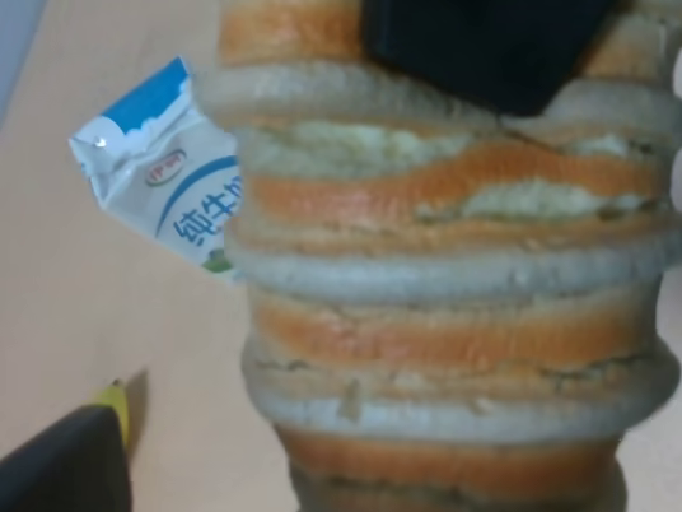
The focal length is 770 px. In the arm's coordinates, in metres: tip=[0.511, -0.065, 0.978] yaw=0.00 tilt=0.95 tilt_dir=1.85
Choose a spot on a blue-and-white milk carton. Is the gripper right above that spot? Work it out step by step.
Blue-and-white milk carton: at (167, 175)
Going straight down, the gripper lands at: (435, 450)
Offset right in the image ≈ -0.163 m
Offset up in the image ≈ 0.167 m
Image right, in the arm's axes = (cos(yaw), sin(yaw)) = (cos(0.00), sin(0.00)) = (1.000, 0.000)
Image up, in the arm's axes = (-sin(yaw), cos(yaw)) = (0.000, 1.000)
Move = offset right × image right + offset up × image up = -0.163 × (1.000, 0.000) + 0.167 × (0.000, 1.000) = (-0.163, 0.167) m
Target = tip + move = (0.511, -0.065) + (-0.163, 0.167) = (0.348, 0.102) m
Distance to move = √((-0.163)² + 0.167²) = 0.233 m
Lined up (within 0.02 m)? 0.233 ≥ 0.02, so no
